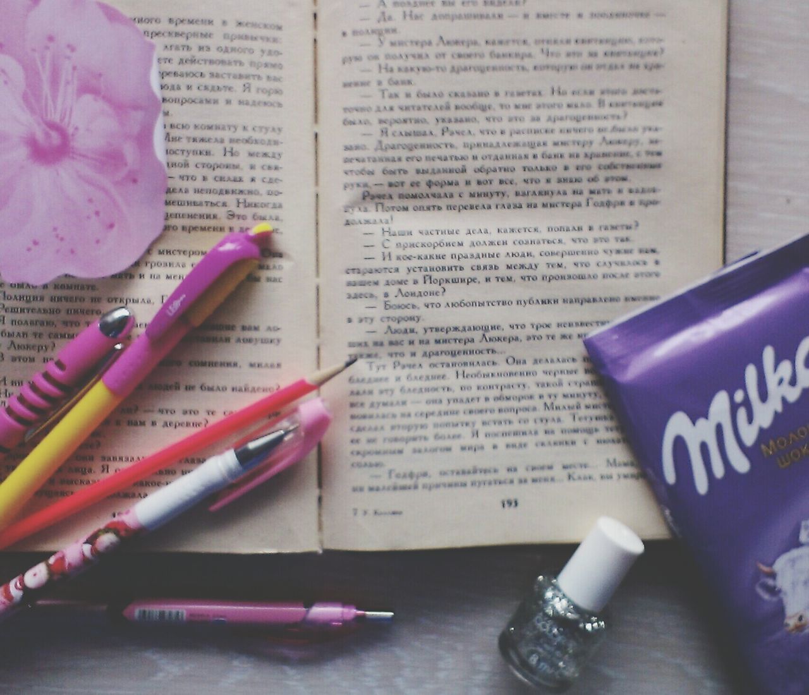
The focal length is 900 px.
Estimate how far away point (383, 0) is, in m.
0.318
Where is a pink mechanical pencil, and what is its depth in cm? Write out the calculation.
Pixel: (236, 613)
Opposite edges: (40, 603), (392, 618)
Apparent size = sqrt((392 - 40)^2 + (618 - 603)^2) = 352 px
Real size: about 12.5 cm
Depth = focal length * real size / apparent size = 900 * 12.5 / 352 = 32.0 cm
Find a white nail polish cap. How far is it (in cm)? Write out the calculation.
Pixel: (600, 564)
Opposite edges: (574, 603), (624, 525)
Apparent size = sqrt((624 - 574)^2 + (603 - 525)^2) = 93 px
Real size: about 3.1 cm
Depth = focal length * real size / apparent size = 900 * 3.1 / 93 = 30.0 cm
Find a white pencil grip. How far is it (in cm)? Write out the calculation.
Pixel: (188, 490)
Opposite edges: (139, 520), (237, 460)
Apparent size = sqrt((237 - 139)^2 + (520 - 460)^2) = 115 px
Real size: about 3.9 cm
Depth = focal length * real size / apparent size = 900 * 3.9 / 115 = 30.5 cm
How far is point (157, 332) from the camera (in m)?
0.311
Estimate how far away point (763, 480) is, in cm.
31.6
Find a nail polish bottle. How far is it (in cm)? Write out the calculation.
Pixel: (569, 608)
Opposite edges: (523, 678), (624, 526)
Apparent size = sqrt((624 - 523)^2 + (678 - 526)^2) = 182 px
Real size: about 6.2 cm
Depth = focal length * real size / apparent size = 900 * 6.2 / 182 = 30.7 cm
